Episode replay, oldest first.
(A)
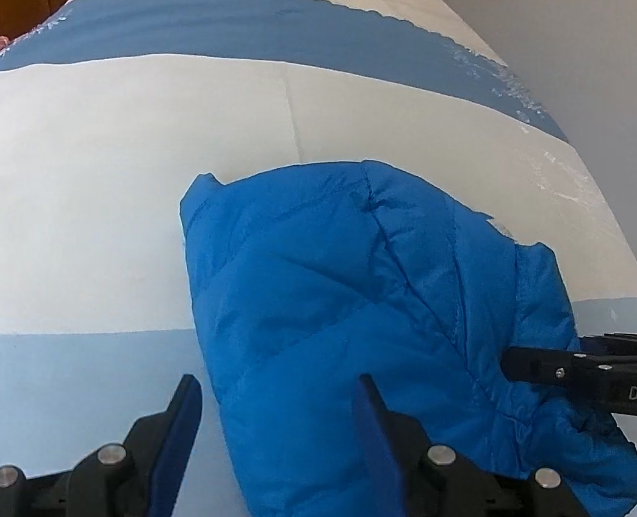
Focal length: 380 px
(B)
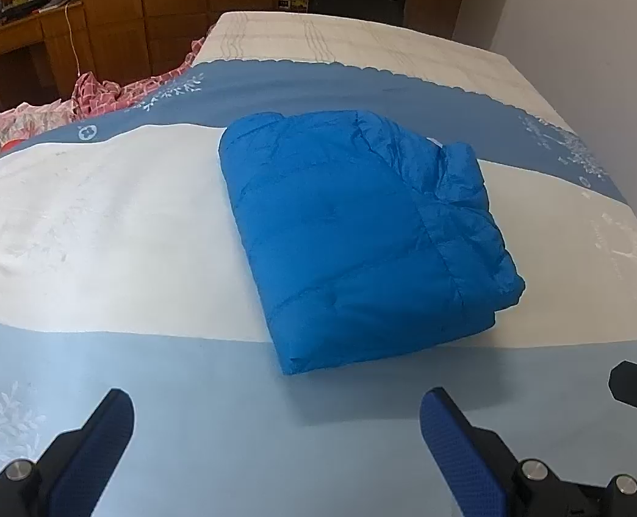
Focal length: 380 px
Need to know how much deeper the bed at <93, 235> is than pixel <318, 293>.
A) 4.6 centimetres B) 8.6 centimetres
B) 8.6 centimetres
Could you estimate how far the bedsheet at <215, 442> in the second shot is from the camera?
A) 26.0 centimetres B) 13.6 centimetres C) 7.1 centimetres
A) 26.0 centimetres
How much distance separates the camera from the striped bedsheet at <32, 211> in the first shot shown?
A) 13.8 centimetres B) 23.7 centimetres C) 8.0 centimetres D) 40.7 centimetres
B) 23.7 centimetres
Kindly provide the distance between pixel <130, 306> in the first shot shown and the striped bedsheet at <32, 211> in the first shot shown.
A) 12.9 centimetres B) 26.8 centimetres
A) 12.9 centimetres
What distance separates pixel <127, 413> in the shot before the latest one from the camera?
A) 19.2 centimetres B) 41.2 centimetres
A) 19.2 centimetres
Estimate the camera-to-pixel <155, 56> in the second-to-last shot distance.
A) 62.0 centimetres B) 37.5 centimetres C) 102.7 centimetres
B) 37.5 centimetres
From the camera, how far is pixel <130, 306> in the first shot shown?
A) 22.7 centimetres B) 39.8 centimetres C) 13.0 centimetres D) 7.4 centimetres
A) 22.7 centimetres
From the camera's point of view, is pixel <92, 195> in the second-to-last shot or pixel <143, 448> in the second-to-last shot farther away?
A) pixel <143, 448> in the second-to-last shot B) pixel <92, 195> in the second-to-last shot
B) pixel <92, 195> in the second-to-last shot
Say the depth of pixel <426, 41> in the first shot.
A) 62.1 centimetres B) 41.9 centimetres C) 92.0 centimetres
A) 62.1 centimetres
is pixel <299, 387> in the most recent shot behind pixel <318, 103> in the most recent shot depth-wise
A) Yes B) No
B) No
